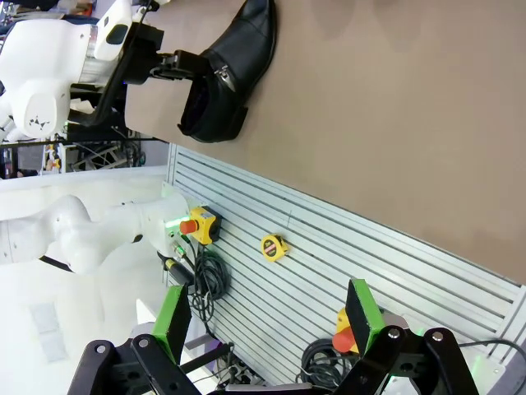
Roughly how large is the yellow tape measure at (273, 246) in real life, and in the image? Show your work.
Actual size ≈ 5.9 cm
Endpoints: (265, 236), (281, 257)
Apparent size = sqrt((281 - 265)^2 + (257 - 236)^2) = 26 px
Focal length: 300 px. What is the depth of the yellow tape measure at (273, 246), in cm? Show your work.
Distance from the camera = focal length * actual size / apparent size = 300 * 5.9 / 26 = 68.1 cm
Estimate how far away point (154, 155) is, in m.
2.684
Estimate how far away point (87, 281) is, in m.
1.623
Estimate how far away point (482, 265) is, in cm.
27.1
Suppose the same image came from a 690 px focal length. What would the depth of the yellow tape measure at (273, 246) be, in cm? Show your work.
Distance from the camera = focal length * actual size / apparent size = 690 * 5.9 / 26 = 156.6 cm
